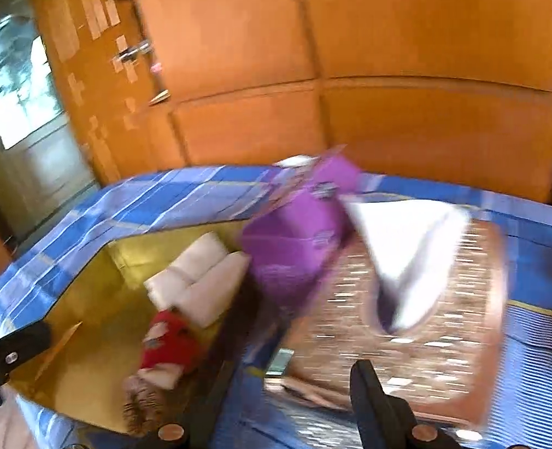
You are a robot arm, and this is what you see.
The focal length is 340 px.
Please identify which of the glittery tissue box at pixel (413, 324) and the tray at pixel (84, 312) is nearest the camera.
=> The glittery tissue box
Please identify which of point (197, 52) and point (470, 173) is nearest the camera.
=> Point (470, 173)
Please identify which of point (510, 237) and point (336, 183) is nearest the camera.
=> Point (336, 183)
